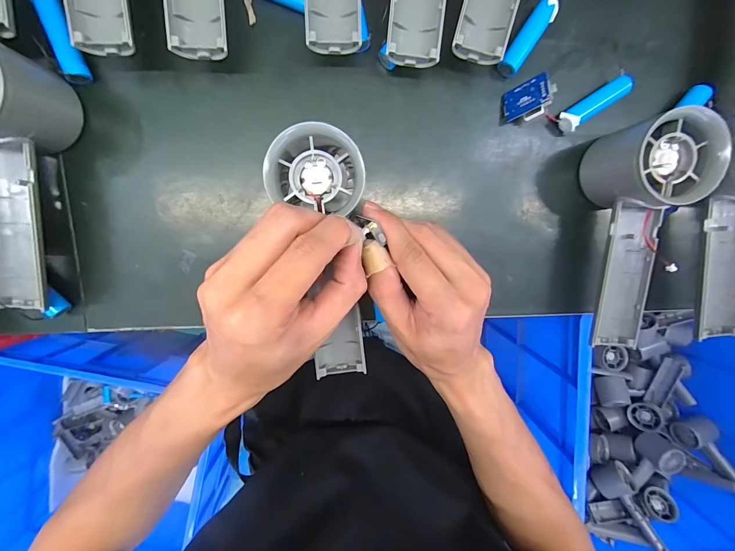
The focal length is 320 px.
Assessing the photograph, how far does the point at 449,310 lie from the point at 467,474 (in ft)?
0.681

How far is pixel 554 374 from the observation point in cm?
44.9

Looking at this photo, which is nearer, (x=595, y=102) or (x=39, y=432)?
(x=595, y=102)

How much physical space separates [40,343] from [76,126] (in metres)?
0.778

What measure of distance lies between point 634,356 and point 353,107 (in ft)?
2.635

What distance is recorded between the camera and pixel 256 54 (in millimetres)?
225

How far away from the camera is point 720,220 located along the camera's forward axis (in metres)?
0.239

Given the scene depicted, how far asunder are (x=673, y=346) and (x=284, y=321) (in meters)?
0.911

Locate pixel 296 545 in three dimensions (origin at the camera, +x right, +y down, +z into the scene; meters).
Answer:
(-0.048, 0.183, 0.219)

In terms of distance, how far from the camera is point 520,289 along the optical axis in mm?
261

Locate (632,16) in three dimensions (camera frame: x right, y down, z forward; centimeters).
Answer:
(19.3, -18.8, 23.5)

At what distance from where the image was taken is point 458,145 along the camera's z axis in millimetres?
243

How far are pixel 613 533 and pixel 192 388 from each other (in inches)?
33.09

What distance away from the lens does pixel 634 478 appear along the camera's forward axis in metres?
0.644

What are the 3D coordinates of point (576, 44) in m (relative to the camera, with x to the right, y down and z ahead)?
(0.153, -0.168, 0.235)

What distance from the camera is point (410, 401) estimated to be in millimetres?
350

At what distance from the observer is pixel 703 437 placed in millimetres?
638

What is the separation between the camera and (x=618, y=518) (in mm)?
628

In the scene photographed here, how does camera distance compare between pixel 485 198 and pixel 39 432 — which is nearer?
pixel 485 198

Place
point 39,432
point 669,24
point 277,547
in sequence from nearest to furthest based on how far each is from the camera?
point 277,547 → point 669,24 → point 39,432

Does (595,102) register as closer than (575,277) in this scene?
Yes

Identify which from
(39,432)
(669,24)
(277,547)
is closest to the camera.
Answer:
(277,547)

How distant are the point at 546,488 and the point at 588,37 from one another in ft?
1.161
